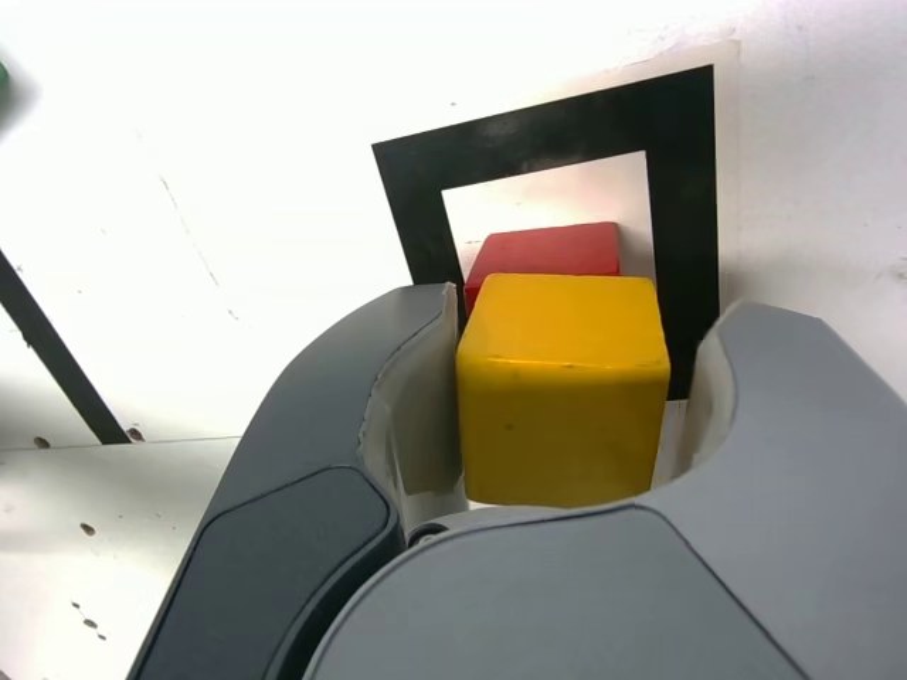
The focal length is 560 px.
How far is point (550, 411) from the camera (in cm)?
10.6
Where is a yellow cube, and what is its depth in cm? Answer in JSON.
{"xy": [561, 354], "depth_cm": 10.5}
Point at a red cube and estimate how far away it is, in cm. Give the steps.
Pixel: (581, 248)
Opposite edges: (470, 275), (617, 238)
Span in the image = √((617 - 470)² + (275 - 238)²) = 152 px
Real span ≈ 4.4 cm
Distance = focal length · real span / span in the image = 560 · 4.4 / 152 = 16.2 cm
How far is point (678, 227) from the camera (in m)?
0.165
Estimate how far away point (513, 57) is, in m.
0.151
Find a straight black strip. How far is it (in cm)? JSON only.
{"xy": [20, 305], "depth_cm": 24.0}
